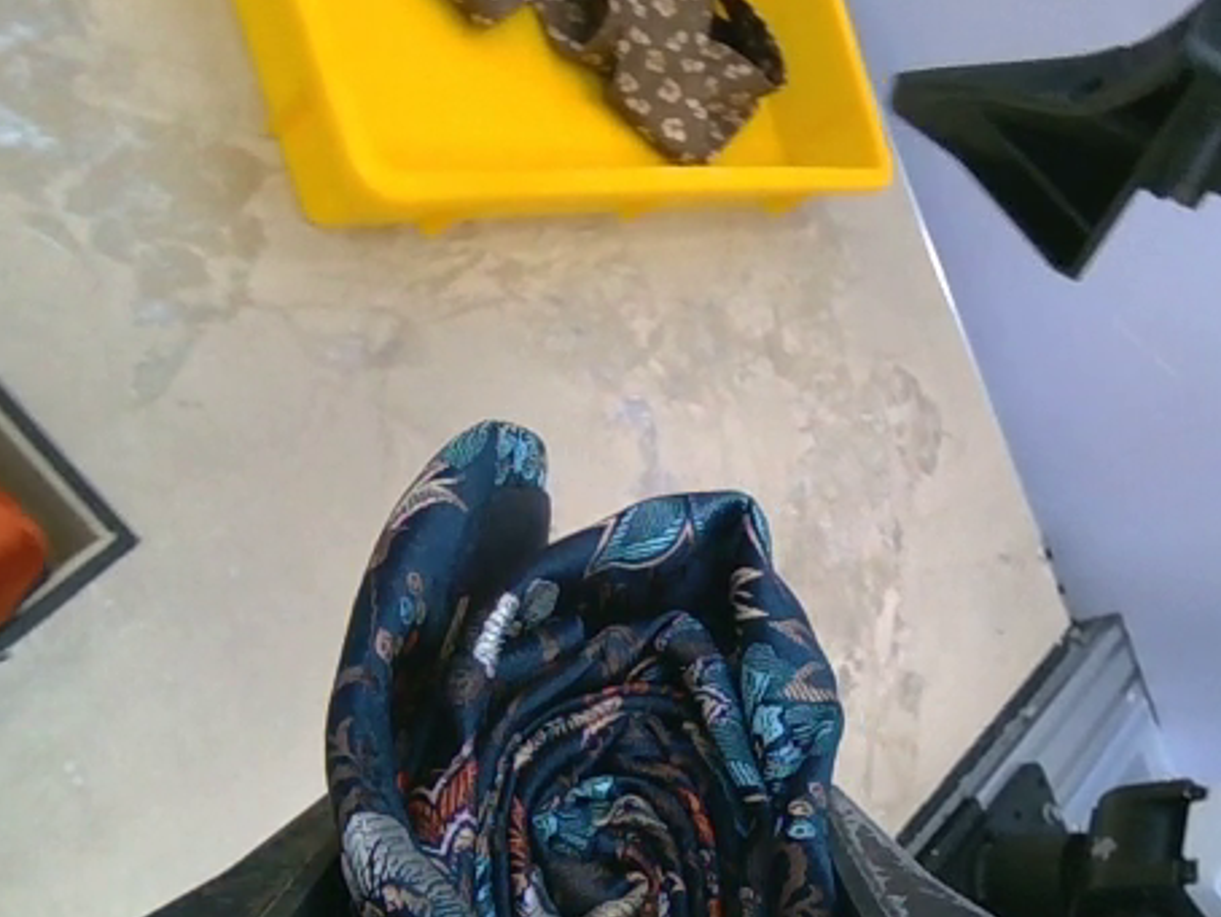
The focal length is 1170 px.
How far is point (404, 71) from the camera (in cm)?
51.0
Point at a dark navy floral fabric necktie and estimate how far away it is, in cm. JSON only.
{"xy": [584, 719], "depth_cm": 12.3}
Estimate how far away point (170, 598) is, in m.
0.40
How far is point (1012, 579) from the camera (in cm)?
82.2
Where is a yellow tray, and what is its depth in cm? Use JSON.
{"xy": [442, 127], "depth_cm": 52.0}
